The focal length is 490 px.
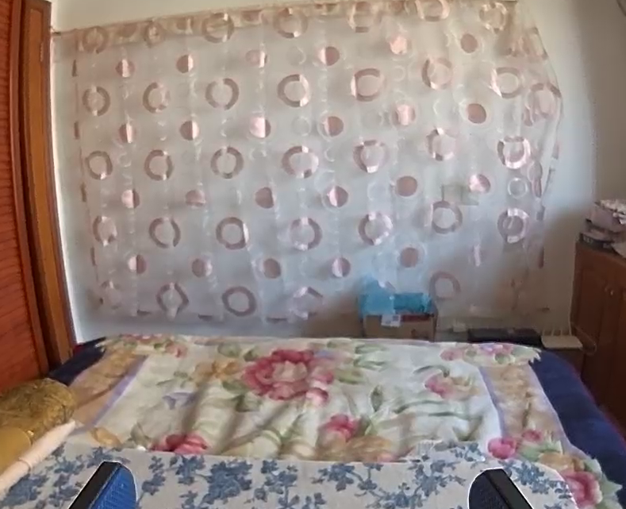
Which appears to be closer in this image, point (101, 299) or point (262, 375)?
point (262, 375)

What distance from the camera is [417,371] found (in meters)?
1.296

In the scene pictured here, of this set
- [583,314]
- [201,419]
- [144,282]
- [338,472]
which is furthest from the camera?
[144,282]

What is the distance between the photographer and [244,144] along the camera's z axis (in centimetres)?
211.0

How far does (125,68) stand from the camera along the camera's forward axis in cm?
208.5

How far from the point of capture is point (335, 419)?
1054 mm

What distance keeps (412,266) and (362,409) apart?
1127 millimetres

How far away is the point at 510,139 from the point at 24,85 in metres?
1.859

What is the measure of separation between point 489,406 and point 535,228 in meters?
1.204

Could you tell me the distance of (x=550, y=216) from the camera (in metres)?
2.034

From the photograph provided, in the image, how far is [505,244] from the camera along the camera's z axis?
6.727 feet

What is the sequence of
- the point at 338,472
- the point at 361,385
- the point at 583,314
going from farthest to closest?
the point at 583,314 > the point at 361,385 > the point at 338,472

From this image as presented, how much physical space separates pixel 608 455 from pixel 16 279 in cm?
156.8

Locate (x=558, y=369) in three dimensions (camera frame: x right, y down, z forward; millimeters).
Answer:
(723, 313, 1277)

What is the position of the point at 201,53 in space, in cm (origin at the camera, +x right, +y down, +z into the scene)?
(-49.2, -92.6, 205.1)

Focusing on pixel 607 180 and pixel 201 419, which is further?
pixel 607 180

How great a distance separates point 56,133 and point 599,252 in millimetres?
2564

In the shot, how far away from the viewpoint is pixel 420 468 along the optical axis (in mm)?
445

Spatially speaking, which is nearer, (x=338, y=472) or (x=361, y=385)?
(x=338, y=472)

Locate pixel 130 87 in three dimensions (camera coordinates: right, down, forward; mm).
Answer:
(-838, -809, 2096)

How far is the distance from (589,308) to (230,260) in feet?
5.369

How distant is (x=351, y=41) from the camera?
6.539ft

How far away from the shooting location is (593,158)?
198.5cm
